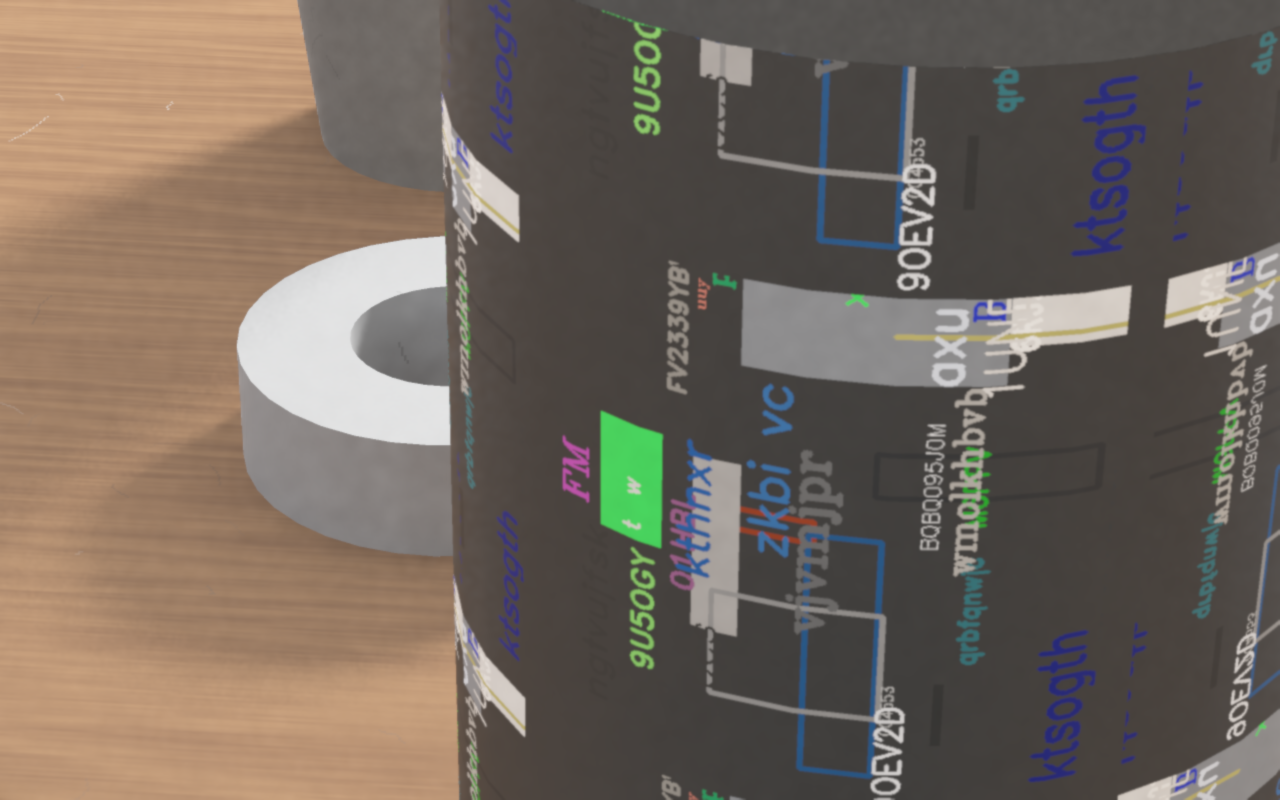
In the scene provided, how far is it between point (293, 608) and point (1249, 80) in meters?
0.23

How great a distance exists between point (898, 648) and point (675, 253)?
0.135 ft

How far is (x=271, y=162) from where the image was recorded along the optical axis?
0.60 meters

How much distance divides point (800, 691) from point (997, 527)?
24mm

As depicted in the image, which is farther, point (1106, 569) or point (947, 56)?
point (1106, 569)

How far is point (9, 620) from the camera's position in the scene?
1.537 feet

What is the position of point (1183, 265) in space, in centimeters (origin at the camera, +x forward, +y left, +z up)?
(27.3, -4.5, 1.1)

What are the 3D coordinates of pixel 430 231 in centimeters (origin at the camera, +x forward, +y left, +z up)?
(57.5, 3.7, 2.9)

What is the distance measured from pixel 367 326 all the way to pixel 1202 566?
24.0cm

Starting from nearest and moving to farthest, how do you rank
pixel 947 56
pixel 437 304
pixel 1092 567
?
pixel 947 56 < pixel 1092 567 < pixel 437 304

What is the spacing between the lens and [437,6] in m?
0.57

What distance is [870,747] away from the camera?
292mm

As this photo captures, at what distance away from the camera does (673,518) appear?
287 millimetres

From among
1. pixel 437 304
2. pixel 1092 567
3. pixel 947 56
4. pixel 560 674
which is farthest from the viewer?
pixel 437 304

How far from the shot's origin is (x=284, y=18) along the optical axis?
0.66 metres

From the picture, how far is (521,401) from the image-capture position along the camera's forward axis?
11.65 inches

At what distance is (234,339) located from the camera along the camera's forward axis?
541 mm

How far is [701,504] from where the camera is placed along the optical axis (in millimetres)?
285

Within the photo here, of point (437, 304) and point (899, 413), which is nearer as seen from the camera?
point (899, 413)

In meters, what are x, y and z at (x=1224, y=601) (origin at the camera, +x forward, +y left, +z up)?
(0.296, -0.052, -0.018)

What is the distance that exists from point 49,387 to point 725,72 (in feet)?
0.93

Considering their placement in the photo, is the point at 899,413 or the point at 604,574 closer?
the point at 899,413

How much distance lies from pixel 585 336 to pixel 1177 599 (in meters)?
0.06
